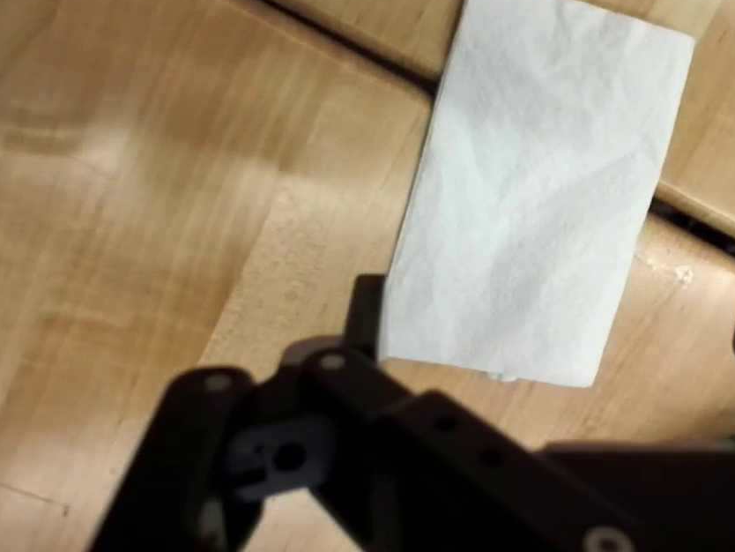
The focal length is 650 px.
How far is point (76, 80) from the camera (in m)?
0.192
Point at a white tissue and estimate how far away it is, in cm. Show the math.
Pixel: (559, 96)
Edge pixels: (481, 370), (586, 3)
Size in pixels = sqrt((586 - 481)^2 + (370 - 3)^2) = 382 px
Physical size: about 14.6 cm
Distance from the camera = focal length * physical size / size in pixels = 650 * 14.6 / 382 = 24.8 cm
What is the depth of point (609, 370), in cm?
30.0
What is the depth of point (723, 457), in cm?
9.5
